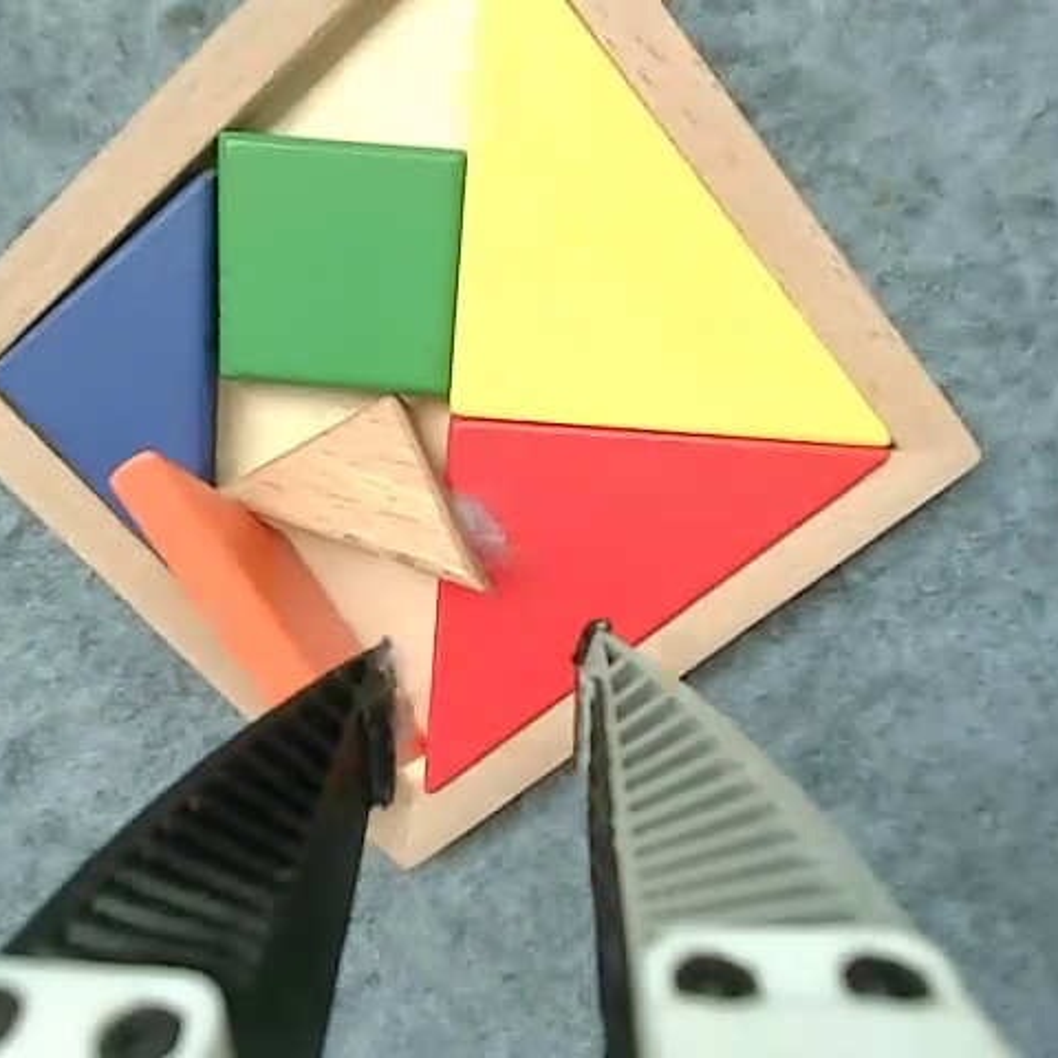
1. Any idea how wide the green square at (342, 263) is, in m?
Approximately 0.035 m.
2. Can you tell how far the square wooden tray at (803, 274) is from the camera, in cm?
Its depth is about 14.7 cm.
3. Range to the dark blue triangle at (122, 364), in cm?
The dark blue triangle at (122, 364) sits about 15.4 cm away.
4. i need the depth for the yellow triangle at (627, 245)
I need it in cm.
14.6 cm or so.
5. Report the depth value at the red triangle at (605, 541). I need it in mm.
It's about 160 mm away.
